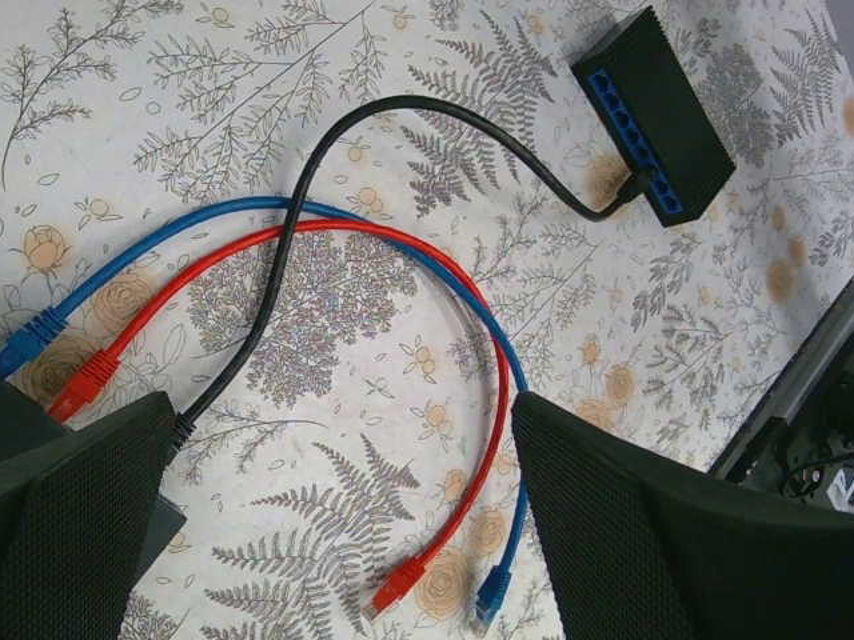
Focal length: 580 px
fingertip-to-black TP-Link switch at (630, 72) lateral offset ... right 18.9 cm
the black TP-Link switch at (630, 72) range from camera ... 38.3 cm
